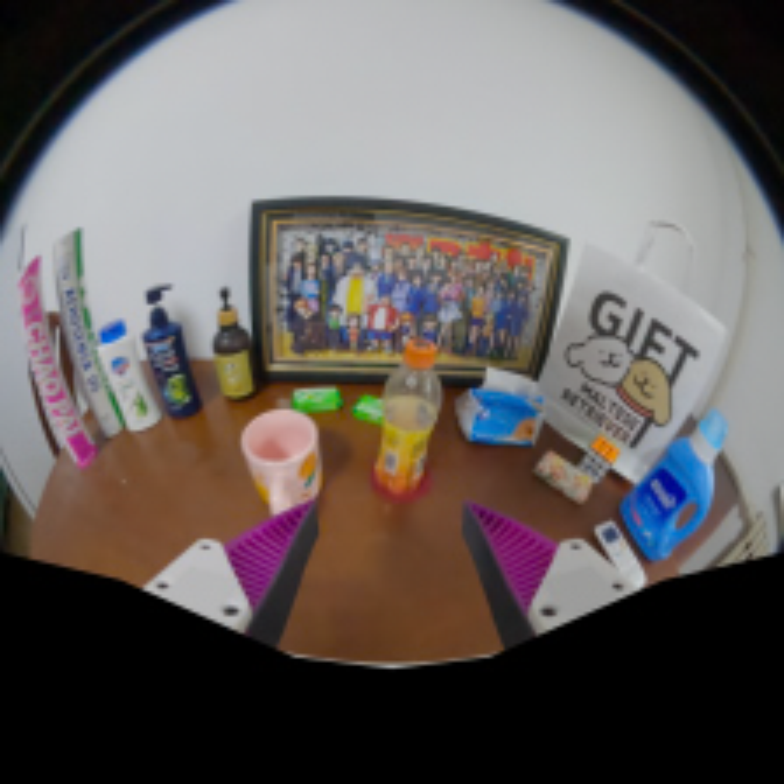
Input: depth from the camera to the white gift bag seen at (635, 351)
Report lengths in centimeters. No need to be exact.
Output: 38 centimeters
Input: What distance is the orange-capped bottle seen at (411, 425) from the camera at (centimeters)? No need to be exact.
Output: 32 centimeters
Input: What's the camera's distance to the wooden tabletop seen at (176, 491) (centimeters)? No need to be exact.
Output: 34 centimeters
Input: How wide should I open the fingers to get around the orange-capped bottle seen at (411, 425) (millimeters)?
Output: 52 millimeters
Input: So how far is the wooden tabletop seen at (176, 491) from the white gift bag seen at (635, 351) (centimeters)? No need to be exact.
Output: 75 centimeters
